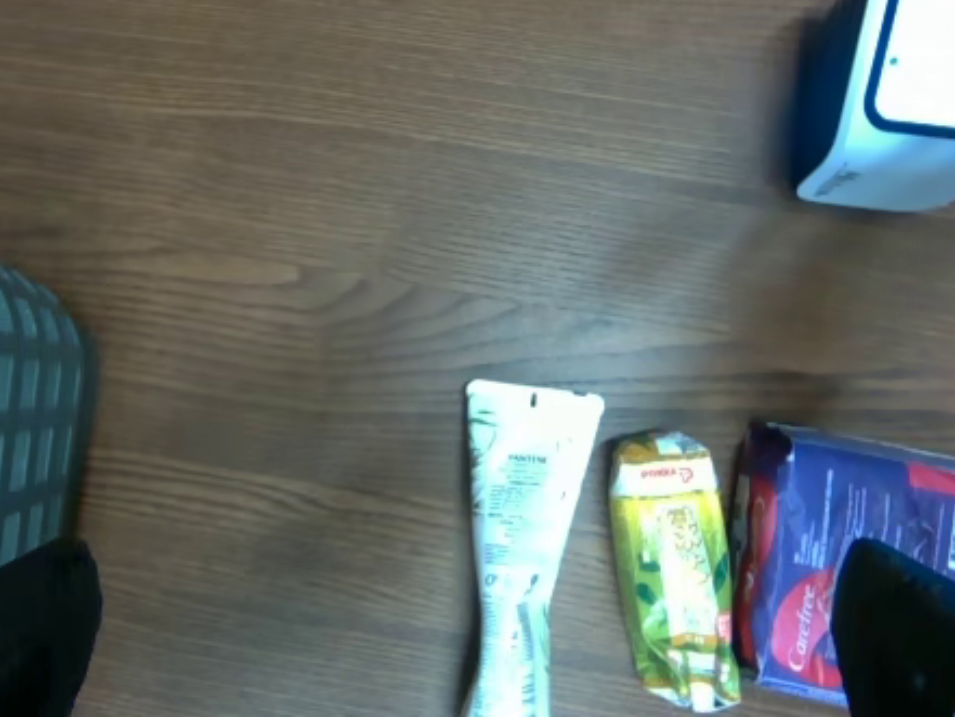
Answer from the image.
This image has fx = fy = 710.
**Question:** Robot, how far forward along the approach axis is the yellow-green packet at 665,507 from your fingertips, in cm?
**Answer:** Approx. 21.7 cm

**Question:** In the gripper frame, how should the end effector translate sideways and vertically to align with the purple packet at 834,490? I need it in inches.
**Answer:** Right by 7.5 in, down by 6.1 in

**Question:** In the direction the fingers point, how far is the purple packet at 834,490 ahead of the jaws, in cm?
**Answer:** Approx. 21.0 cm

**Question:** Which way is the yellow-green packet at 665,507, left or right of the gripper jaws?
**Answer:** Right

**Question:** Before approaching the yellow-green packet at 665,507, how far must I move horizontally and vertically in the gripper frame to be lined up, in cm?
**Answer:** Right by 10.9 cm, down by 17.1 cm

